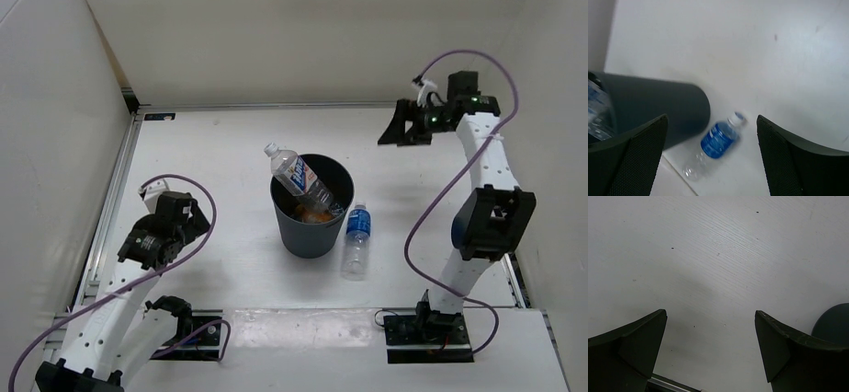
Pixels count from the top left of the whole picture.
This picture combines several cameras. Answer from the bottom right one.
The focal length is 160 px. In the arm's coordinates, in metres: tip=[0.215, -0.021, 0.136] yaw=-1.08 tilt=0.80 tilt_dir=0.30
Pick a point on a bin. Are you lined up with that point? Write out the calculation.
Bin: pixel (835, 318)
Where the gripper would land if lowered vertically: (698, 297)
Offset right in the image ≈ 0.251 m
Offset up in the image ≈ -0.040 m
Image right, in the arm's axes = (cos(yaw), sin(yaw)) = (cos(-1.08), sin(-1.08)) = (0.471, -0.882)
Image up, in the arm's axes = (-sin(yaw), cos(yaw)) = (0.882, 0.471)
Move = offset right × image right + offset up × image up = 0.251 × (0.471, -0.882) + (-0.040) × (0.882, 0.471) = (0.083, -0.240) m
Target = tip + move = (0.215, -0.021) + (0.083, -0.240) = (0.298, -0.261) m
Distance to move = √(0.083² + (-0.240)²) = 0.254 m
Lined up (within 0.02 m)? 0.254 ≥ 0.02, so no
